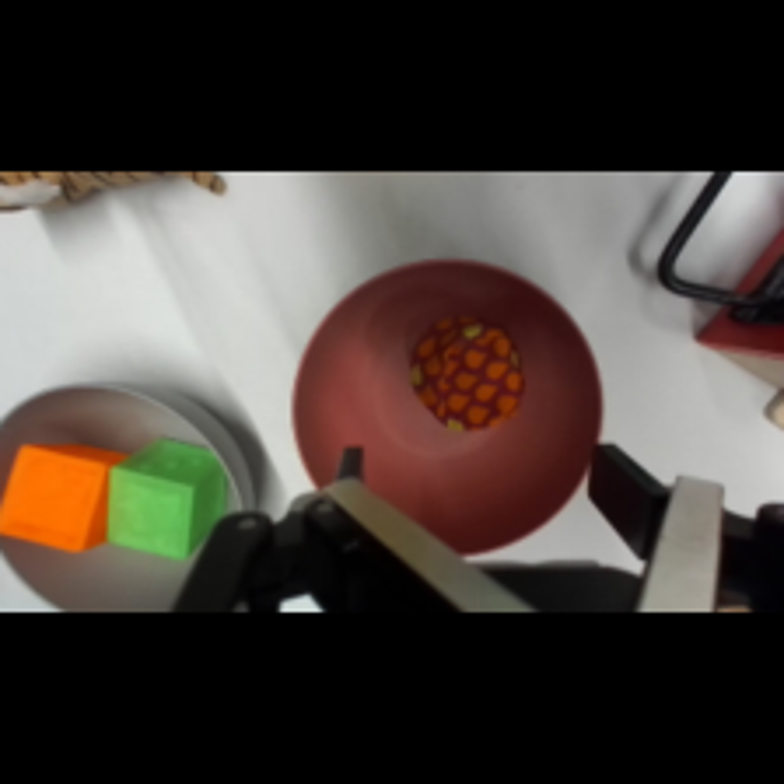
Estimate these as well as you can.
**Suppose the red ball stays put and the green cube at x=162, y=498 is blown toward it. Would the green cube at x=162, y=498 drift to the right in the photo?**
Yes

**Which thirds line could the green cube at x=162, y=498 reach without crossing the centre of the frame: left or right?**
Left

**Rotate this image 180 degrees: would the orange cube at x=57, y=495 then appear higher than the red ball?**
Yes

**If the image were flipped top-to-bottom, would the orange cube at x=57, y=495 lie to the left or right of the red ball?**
Left

